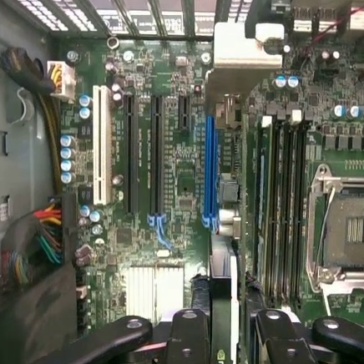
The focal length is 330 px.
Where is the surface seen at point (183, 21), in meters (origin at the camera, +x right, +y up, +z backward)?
(0.001, 0.106, -0.217)

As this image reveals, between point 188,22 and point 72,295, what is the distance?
20.4cm

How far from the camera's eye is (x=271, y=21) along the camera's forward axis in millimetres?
234

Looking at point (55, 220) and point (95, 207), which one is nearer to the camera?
point (55, 220)

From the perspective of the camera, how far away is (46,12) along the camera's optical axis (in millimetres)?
209

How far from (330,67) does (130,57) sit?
0.498 feet

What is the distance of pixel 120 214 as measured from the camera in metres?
0.26

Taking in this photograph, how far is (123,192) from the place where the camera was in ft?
0.84

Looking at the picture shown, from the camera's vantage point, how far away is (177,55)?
0.25 meters

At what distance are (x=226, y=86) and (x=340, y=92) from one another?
0.16m

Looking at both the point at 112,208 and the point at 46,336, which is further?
the point at 112,208

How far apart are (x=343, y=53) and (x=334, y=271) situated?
16.8cm

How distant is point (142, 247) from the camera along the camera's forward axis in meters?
0.26

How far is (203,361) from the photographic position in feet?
0.26

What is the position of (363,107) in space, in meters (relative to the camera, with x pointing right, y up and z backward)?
(0.140, 0.058, -0.243)

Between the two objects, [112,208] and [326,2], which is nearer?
[326,2]

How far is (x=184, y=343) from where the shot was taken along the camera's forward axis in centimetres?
8.9
